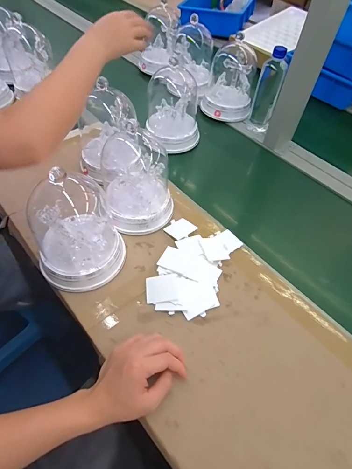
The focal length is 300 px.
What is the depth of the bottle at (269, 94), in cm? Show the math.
Opposite edges: (282, 45), (253, 131)
Real span ≈ 24.2 cm
Span in the image = sqrt((282 - 253)^2 + (131 - 45)^2) = 91 px
Distance = focal length * real span / span in the image = 300 * 24.2 / 91 = 79.8 cm
